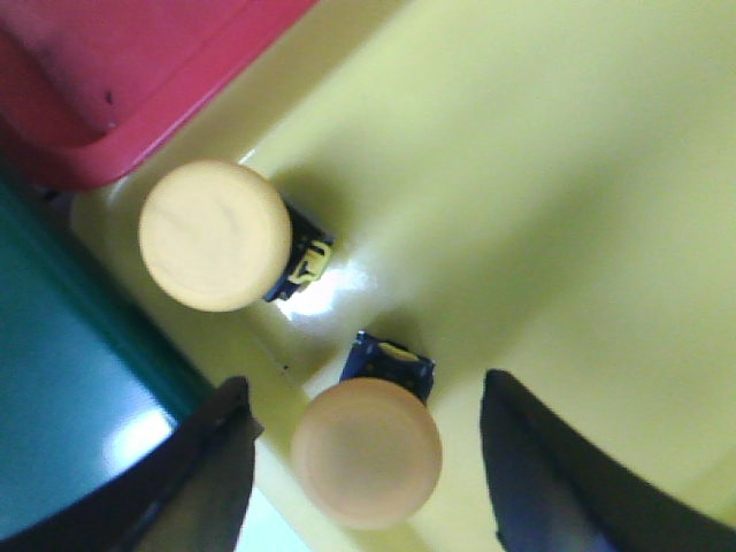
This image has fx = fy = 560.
What's the 3D distance the spot at pixel (130, 225) to the spot at pixel (533, 39)?
Answer: around 16.1 centimeters
Tell me the distance from the viewpoint to the spot at pixel (324, 438).
Answer: around 14.3 centimeters
please estimate depth for the spot at pixel (79, 179)
Answer: around 19.1 centimeters
